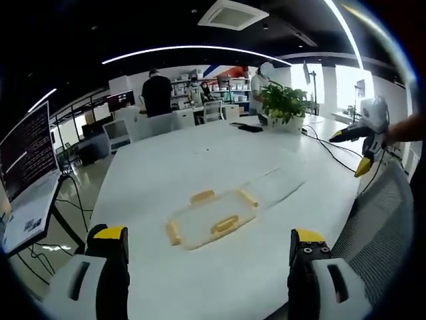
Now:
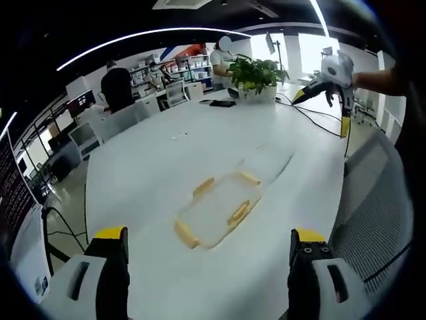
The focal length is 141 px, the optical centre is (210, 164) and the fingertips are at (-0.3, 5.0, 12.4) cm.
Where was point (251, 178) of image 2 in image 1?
[249, 198]
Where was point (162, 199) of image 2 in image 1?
[165, 199]
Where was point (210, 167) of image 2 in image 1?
[216, 182]
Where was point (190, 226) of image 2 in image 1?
[179, 226]
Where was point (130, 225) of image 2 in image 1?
[131, 216]
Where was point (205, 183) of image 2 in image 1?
[203, 193]
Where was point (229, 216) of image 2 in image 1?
[213, 225]
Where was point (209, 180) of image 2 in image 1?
[208, 191]
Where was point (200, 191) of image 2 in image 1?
[199, 199]
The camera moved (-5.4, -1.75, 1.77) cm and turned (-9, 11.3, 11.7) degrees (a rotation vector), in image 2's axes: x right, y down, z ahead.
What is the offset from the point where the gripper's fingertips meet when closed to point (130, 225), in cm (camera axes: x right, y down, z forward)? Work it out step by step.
In image 1: (131, 216)
Lens distortion: too large to triangulate
Estimated depth ~ 26.7 cm
Right of the camera ~ -18.6 cm
Down from the camera ~ 14.1 cm
From the fingertips = (right, down, depth) - fingertips = (-18.6, 14.1, 26.7) - (-0.3, 5.0, 12.4) = (-18.3, 9.1, 14.3) cm
Is that point where the fingertips would close? no
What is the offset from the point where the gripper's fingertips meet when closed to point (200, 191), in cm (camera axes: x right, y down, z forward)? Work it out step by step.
In image 1: (199, 199)
Lens distortion: small
With the camera's turn undone = (199, 199) rotated by (9, -11.3, -11.7) degrees = (176, 181)
Parallax in x = 176 - 200 = -24 px
Pixels from centre = 176 - 210 = -34 px
Depth = (focal length * move right - pixels from centre * move ahead) / parallax = (141 * (-5.4) - (-34) * 1.77) / (-24) = (-761.4 - (-60.18)) / (-24) = -701.22 / (-24) = 29.2 cm
Right of the camera = (x - centre x) * depth / focal length = (200 - 210) * 29.2 / 141 = -2.1 cm
Down from the camera = (y - centre y) * depth / focal length = (191 - 164) * 29.2 / 141 = 5.6 cm
From the fingertips = (right, down, depth) - fingertips = (-2.1, 5.6, 29.2) - (-0.3, 5.0, 12.4) = (-1.8, 0.6, 16.8) cm
Is that point where the fingertips would close? no
